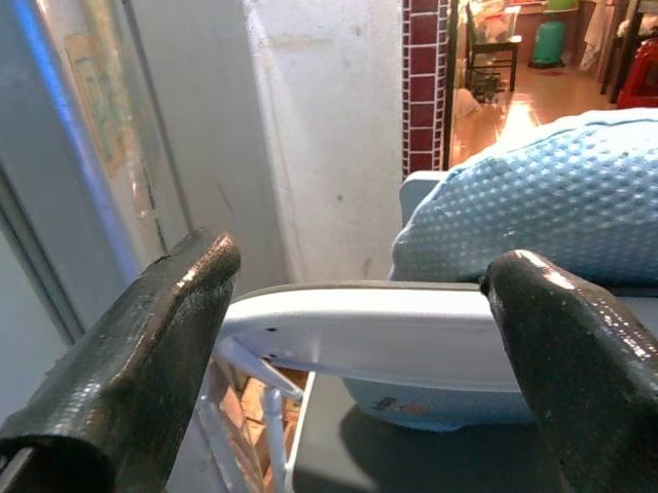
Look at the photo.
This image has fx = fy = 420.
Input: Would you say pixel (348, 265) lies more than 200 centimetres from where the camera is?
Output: no
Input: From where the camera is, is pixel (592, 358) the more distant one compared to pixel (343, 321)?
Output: no
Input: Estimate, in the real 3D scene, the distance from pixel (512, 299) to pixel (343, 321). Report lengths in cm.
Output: 15.5
